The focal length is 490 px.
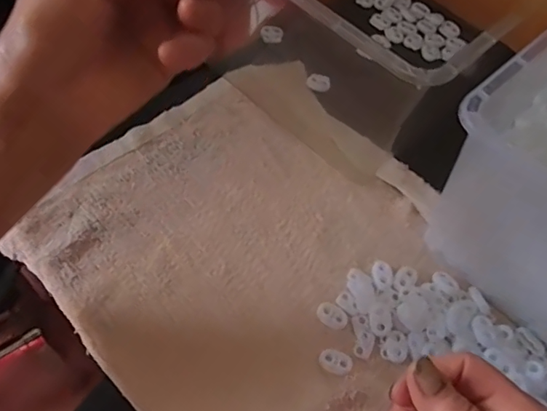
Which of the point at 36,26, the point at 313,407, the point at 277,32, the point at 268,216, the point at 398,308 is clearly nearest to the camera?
the point at 36,26

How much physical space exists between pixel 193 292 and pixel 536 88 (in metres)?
0.310

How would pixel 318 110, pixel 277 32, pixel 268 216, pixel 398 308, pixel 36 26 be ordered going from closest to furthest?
pixel 36 26 < pixel 398 308 < pixel 268 216 < pixel 318 110 < pixel 277 32

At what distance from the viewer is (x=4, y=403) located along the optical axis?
96.9 centimetres

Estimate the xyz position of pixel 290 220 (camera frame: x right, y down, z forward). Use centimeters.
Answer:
(1.3, 1.1, 38.4)

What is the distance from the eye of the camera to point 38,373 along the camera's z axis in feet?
3.270

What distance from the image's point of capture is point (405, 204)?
401mm

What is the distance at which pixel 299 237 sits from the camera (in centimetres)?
37.7

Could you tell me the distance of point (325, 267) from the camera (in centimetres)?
36.6

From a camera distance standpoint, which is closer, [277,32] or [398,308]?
[398,308]

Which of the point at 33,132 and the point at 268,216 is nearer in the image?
the point at 33,132

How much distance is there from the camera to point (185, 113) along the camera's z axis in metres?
0.431

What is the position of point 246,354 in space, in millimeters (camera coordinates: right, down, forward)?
(-18, 100, 326)

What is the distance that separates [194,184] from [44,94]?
0.174 meters

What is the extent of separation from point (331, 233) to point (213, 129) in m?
0.139

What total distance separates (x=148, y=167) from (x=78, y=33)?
0.573 feet

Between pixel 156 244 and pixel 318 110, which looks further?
pixel 318 110

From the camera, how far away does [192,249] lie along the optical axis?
0.361 metres

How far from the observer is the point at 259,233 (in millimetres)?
375

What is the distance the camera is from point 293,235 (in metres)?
0.377

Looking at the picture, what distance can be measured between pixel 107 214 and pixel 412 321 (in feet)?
0.777

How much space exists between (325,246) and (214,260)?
8.6cm

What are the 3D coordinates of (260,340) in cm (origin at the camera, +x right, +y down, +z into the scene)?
(-0.9, 9.2, 33.1)
